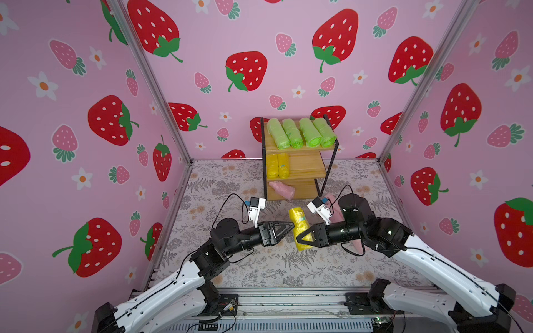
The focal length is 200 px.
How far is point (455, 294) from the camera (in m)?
0.42
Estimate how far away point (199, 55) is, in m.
0.83
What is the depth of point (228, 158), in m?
1.25
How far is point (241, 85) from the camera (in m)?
0.92
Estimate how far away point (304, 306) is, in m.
0.76
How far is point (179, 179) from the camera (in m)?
1.19
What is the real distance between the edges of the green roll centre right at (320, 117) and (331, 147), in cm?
14.8
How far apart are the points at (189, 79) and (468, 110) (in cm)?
109.6
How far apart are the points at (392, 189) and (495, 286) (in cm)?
78.7
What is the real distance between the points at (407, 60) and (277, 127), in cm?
61.7
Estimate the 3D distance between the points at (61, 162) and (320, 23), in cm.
92.9
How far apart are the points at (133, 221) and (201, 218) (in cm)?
27.6
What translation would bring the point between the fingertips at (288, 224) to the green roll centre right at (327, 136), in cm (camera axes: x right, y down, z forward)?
15.8, -30.4, 13.9
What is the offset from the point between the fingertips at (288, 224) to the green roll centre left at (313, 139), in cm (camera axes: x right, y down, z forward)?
10.7, -29.8, 14.9
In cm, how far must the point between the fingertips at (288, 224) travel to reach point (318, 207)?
10.7
